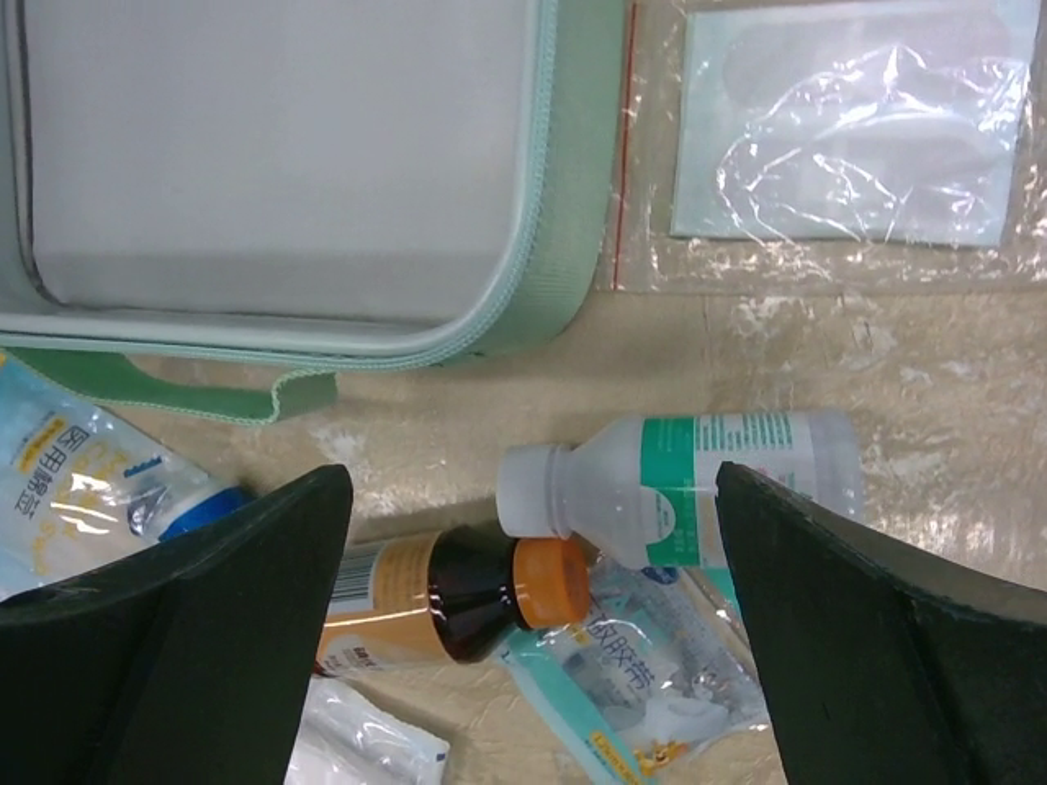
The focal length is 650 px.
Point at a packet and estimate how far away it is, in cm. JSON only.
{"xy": [638, 686], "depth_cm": 21.6}
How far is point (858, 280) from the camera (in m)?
0.191
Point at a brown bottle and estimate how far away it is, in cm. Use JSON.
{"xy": [427, 597], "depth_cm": 19.6}
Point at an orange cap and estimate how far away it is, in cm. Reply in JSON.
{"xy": [550, 576], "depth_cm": 19.4}
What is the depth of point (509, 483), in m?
0.191
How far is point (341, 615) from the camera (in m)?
0.205
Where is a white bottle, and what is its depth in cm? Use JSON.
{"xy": [633, 489], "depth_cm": 17.3}
